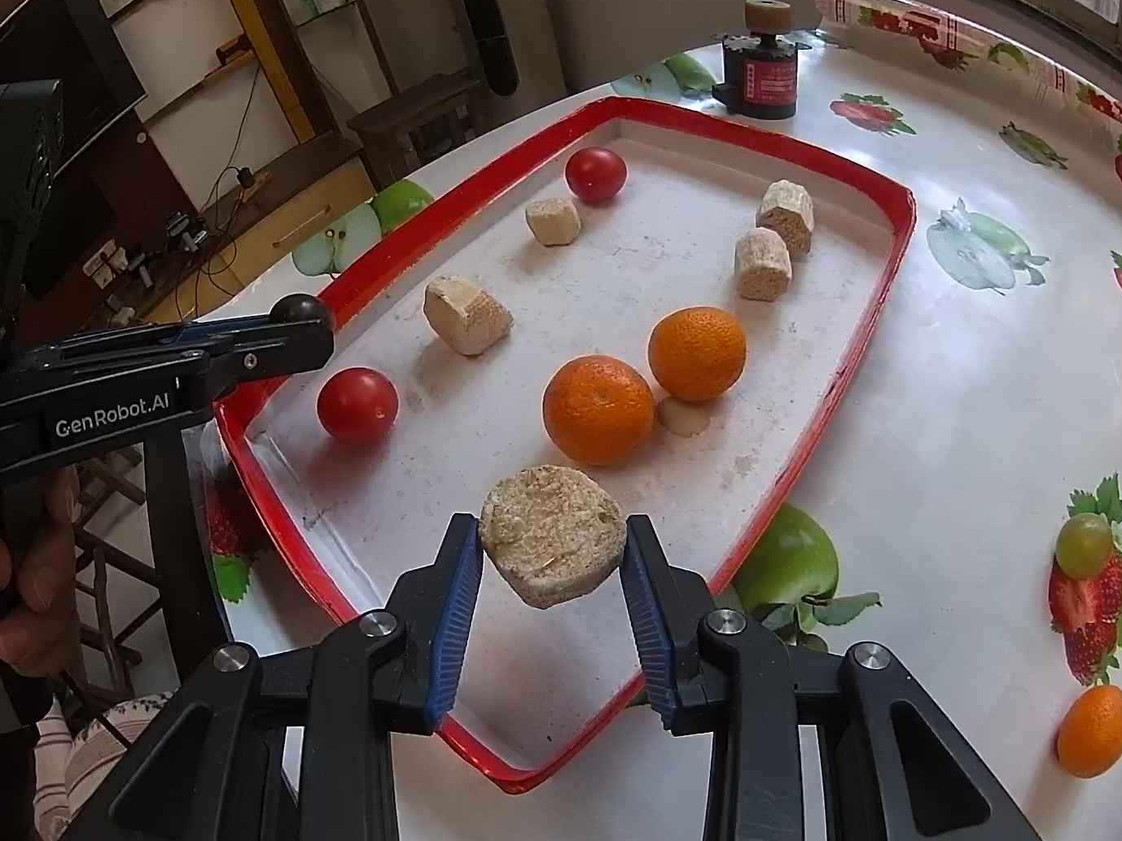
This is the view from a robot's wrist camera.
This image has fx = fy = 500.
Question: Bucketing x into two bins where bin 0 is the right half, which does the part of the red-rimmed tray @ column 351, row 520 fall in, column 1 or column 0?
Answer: Column 1

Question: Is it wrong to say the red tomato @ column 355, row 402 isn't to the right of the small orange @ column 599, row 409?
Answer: No

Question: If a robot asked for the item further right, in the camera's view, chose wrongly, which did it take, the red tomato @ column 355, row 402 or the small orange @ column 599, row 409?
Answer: The red tomato

